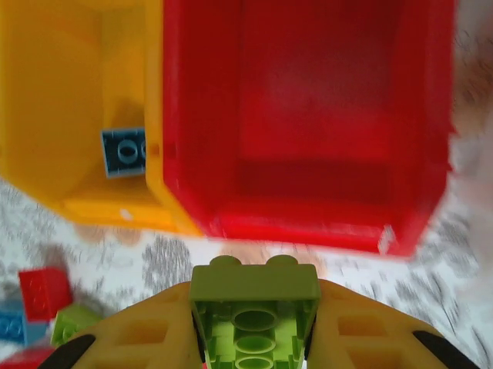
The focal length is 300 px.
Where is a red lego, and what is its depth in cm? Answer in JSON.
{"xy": [45, 286], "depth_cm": 25.8}
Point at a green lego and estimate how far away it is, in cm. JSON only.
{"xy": [254, 310], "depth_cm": 8.0}
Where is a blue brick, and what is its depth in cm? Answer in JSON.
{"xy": [124, 145], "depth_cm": 21.0}
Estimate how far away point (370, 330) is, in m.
0.071
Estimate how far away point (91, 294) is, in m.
0.272
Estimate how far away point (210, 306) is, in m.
0.076
